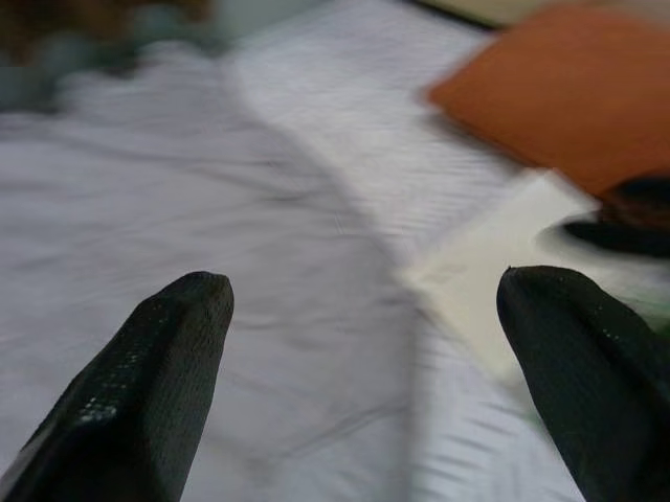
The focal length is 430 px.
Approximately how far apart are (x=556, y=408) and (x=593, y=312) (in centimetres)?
2.1

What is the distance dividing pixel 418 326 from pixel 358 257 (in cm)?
9.7

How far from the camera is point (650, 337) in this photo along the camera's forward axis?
6.4 centimetres

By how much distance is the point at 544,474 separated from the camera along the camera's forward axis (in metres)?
0.306

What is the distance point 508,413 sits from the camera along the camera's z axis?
33.3 centimetres

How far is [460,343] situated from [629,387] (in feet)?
1.077

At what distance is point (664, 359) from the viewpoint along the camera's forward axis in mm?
61

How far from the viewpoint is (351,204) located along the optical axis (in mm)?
490

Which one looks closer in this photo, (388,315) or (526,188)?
(388,315)

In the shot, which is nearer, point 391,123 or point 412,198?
point 412,198

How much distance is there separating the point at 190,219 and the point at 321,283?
0.632 ft

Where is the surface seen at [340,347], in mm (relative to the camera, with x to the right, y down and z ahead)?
(3, 82, 363)

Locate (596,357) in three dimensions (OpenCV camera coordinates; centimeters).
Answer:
(4.1, 1.7, 6.6)

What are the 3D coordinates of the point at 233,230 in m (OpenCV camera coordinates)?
(-0.117, -0.025, 0.476)

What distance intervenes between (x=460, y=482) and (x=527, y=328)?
272mm

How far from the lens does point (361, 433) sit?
31.3cm

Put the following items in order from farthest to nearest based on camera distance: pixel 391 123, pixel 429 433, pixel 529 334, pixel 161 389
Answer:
pixel 391 123 > pixel 429 433 > pixel 529 334 > pixel 161 389

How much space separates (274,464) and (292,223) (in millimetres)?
248

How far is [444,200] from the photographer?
1.632 ft

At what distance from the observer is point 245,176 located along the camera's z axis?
52.6cm

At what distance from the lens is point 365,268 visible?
416mm

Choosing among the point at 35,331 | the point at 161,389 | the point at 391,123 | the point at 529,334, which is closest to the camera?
the point at 161,389

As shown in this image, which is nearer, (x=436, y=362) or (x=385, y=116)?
(x=436, y=362)
